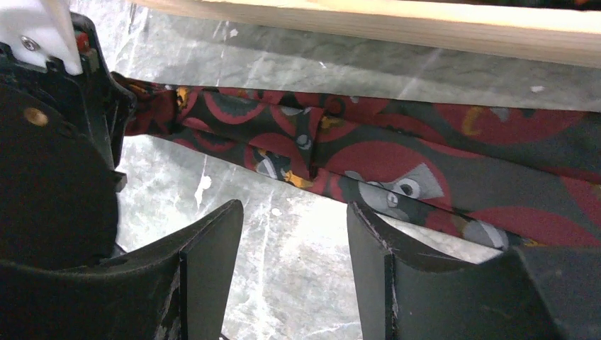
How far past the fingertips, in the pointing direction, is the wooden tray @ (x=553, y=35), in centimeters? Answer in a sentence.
The fingertips would draw even with the wooden tray @ (x=553, y=35) after a forward move of 2.1 centimeters.

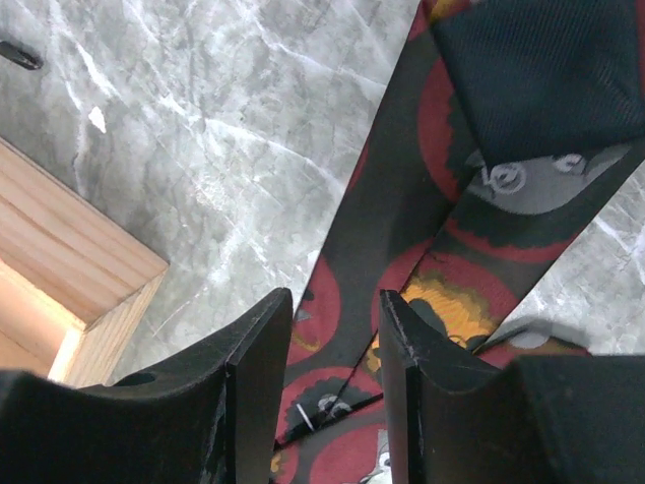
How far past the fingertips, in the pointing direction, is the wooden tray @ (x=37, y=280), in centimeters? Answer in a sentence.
The fingertips would draw even with the wooden tray @ (x=37, y=280) after a forward move of 0.7 centimeters.

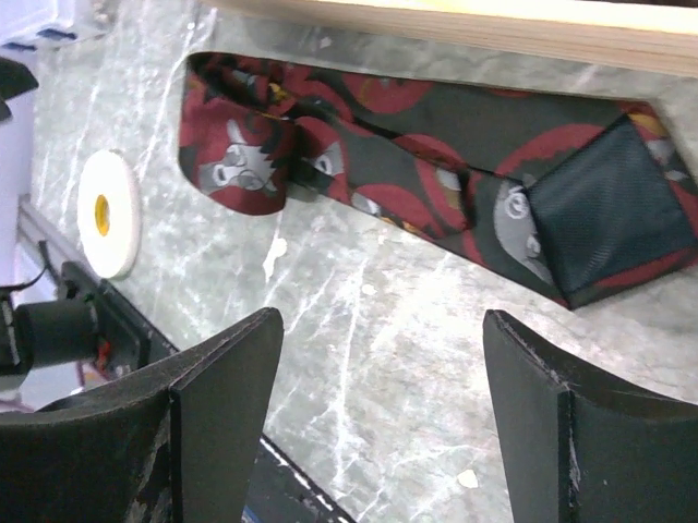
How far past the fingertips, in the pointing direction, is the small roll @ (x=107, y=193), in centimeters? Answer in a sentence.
The fingertips would draw even with the small roll @ (x=107, y=193) after a forward move of 25.0 centimeters.

